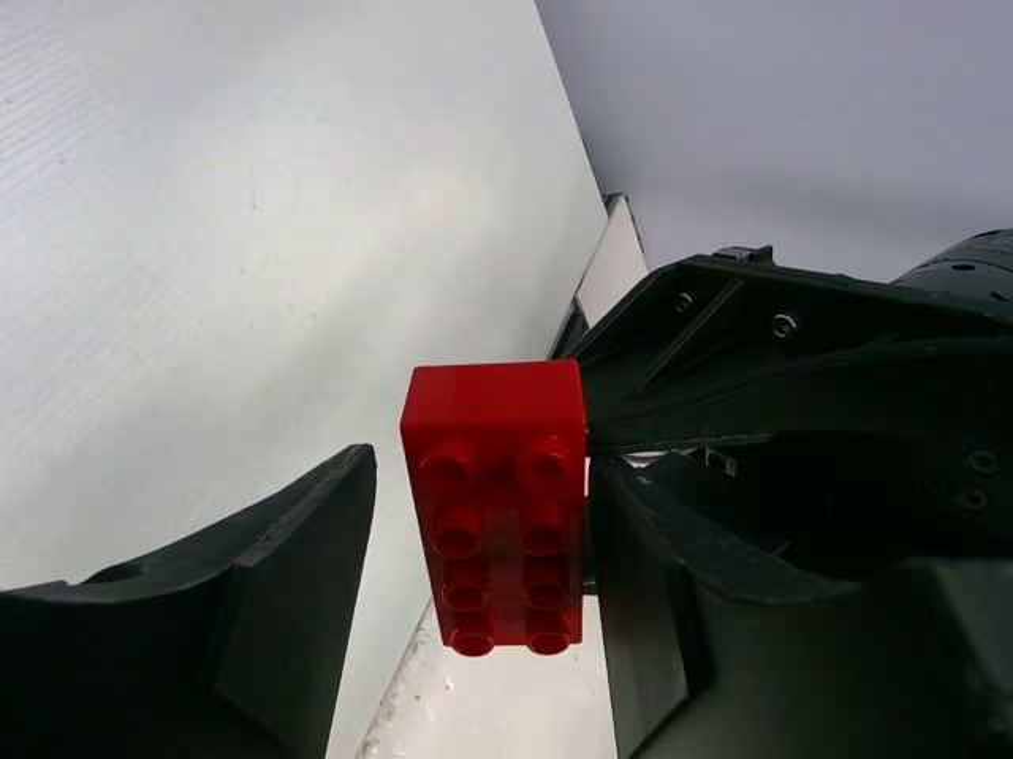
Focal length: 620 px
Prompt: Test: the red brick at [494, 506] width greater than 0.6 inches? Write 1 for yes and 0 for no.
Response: 1

